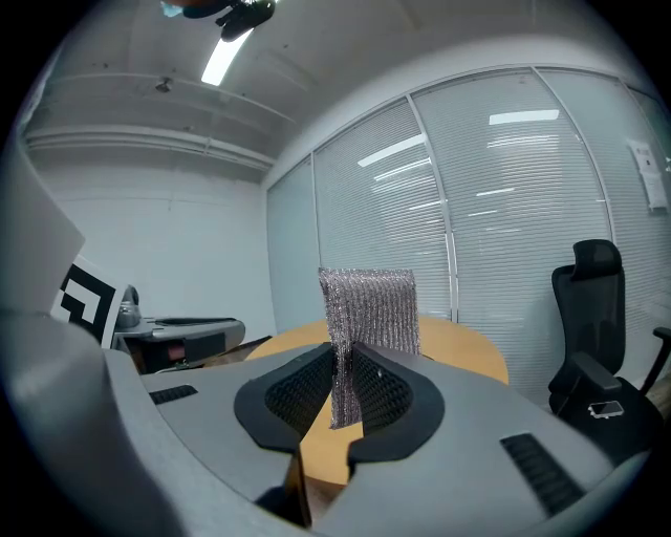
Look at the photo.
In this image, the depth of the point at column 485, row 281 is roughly 0.66 m.
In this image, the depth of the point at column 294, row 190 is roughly 1.67 m.
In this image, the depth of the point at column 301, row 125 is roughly 1.54 m.
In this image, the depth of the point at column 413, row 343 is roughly 0.11 m.
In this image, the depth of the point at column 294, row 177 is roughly 1.67 m.
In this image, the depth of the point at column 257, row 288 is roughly 2.00 m.
